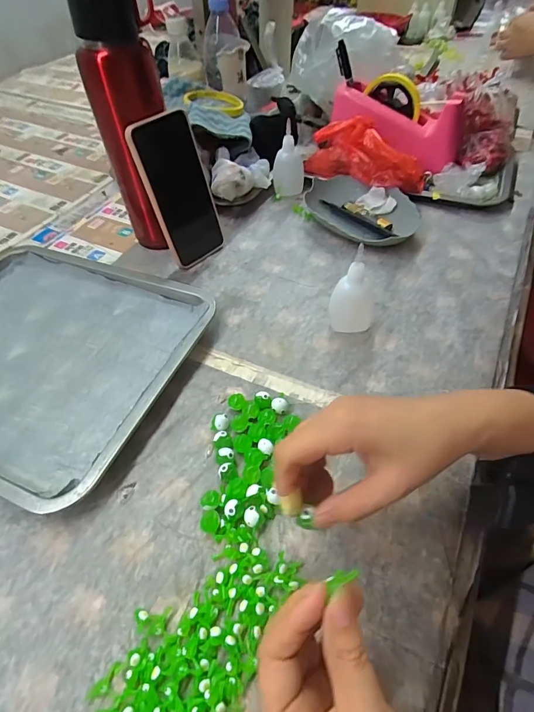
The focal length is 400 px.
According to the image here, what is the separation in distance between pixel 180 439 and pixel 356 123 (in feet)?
1.553

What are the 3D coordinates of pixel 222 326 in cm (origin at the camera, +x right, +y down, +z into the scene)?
(-4.9, -3.2, 44.1)

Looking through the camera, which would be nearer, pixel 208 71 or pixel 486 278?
pixel 486 278

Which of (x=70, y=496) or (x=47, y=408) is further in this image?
(x=47, y=408)

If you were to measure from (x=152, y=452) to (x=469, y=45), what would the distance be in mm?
1274

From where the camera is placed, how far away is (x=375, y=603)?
267 millimetres

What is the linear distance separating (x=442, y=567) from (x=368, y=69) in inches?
27.68

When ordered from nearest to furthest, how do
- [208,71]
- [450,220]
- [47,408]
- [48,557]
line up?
[48,557], [47,408], [450,220], [208,71]

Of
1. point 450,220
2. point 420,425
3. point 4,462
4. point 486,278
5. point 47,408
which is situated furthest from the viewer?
point 450,220

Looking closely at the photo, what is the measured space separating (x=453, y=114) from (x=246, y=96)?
1.151ft

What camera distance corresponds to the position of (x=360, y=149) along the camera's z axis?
555 millimetres

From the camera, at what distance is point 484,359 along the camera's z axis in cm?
39.3

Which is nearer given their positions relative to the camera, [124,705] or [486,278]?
[124,705]

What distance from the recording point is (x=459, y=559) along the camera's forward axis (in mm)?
286

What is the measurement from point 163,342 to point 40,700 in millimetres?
289

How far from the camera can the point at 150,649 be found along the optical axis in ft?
0.835

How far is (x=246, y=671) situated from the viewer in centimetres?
24.7

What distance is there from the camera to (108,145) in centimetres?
46.0

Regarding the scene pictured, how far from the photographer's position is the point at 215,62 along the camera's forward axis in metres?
0.658

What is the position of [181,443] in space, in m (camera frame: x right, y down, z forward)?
(-0.075, 0.076, 0.351)

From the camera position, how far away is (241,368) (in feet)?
1.325

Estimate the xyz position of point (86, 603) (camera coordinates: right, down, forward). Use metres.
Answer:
(-0.124, 0.171, 0.277)

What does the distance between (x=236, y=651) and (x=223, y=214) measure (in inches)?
19.85
